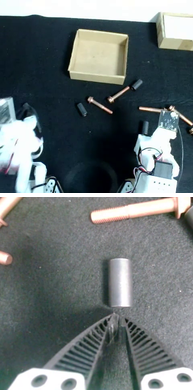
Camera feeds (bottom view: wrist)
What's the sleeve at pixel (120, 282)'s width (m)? 0.018 meters
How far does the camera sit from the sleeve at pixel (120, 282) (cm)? 13.3 centimeters
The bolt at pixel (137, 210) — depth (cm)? 14.5 centimeters
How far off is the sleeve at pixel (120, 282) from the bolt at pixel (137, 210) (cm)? 6.0 centimeters
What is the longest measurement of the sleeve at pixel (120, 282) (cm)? 3.6 centimeters
